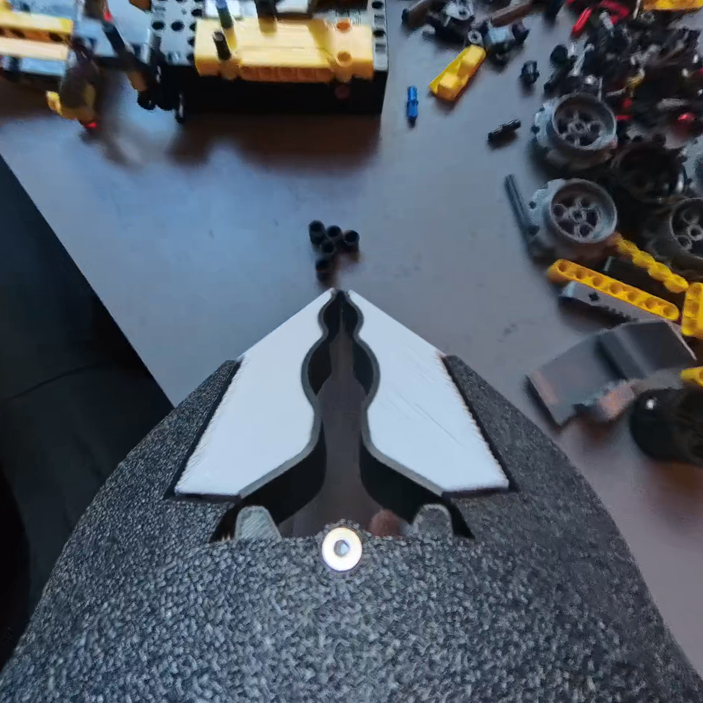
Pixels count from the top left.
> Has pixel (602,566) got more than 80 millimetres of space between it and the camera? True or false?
false
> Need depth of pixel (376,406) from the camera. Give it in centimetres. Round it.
Its depth is about 8 centimetres.
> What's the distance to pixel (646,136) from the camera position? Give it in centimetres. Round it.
Roughly 17 centimetres.
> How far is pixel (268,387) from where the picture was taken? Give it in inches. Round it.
I'd say 3 inches.
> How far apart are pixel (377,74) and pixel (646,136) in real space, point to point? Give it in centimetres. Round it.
They're about 14 centimetres apart.
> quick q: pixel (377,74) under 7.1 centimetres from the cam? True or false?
false
